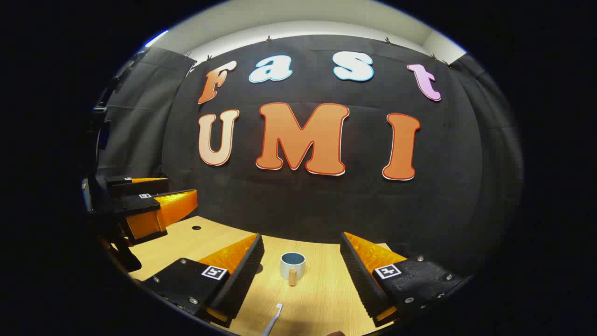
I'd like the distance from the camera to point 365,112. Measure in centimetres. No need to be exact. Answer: 50 centimetres
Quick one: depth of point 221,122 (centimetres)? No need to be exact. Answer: 62 centimetres
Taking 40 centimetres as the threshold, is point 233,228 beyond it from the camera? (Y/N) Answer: Y
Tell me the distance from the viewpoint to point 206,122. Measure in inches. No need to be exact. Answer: 25 inches
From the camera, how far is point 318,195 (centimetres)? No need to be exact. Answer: 59 centimetres
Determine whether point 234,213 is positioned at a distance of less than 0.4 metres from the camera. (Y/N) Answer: N
